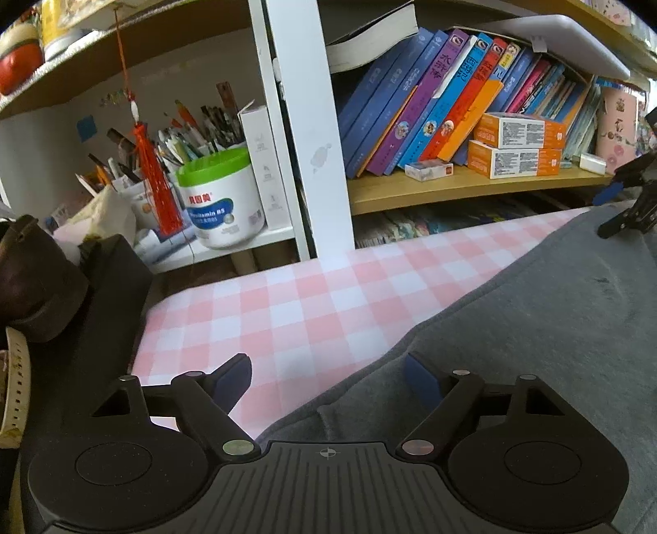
(1) At what distance from the camera does the checkered worktop near <288, 312> appear? Not visible? Then just say "not visible".
Solution: The distance between the lens and the checkered worktop near <288, 312> is 0.248 metres.
